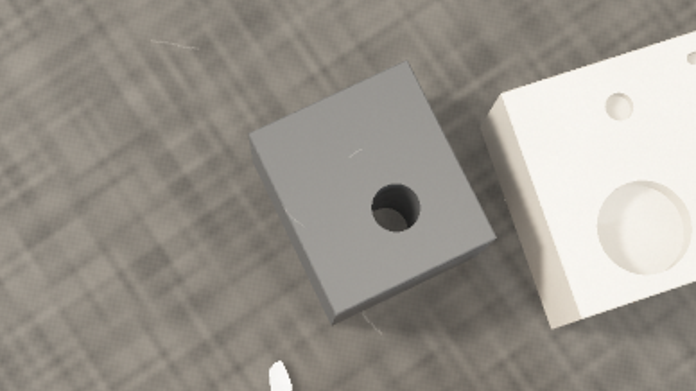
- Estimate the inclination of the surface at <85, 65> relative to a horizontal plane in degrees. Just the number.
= 0
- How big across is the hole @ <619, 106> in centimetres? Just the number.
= 1.0
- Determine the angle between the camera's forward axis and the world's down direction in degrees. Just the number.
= 10
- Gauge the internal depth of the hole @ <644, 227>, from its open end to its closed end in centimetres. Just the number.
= 1.0
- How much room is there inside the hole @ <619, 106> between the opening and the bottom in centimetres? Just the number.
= 0.4
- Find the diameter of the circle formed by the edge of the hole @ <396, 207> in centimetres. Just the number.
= 1.7
